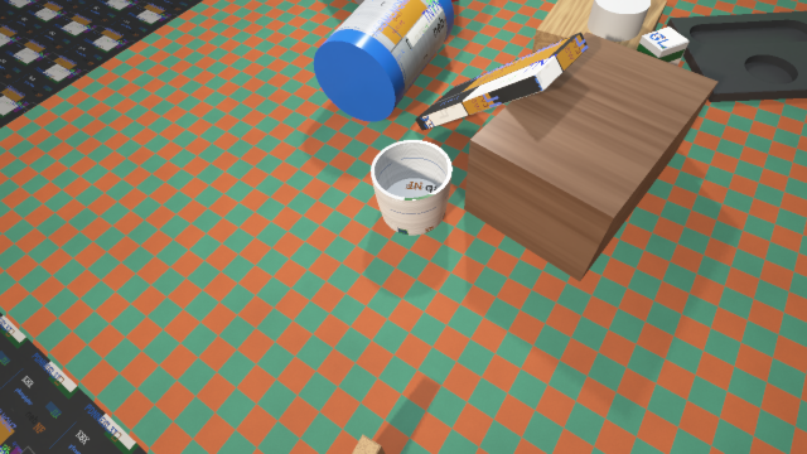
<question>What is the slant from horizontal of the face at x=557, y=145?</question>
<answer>around 0 degrees</answer>
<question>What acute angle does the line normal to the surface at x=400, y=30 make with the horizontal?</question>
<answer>around 51 degrees</answer>
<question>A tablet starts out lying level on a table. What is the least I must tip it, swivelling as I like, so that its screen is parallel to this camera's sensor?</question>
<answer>around 35 degrees</answer>
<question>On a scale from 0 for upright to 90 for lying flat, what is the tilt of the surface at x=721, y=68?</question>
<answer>around 90 degrees</answer>
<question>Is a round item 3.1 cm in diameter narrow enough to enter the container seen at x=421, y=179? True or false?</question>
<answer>true</answer>
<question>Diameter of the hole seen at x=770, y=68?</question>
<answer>around 3.8 cm</answer>
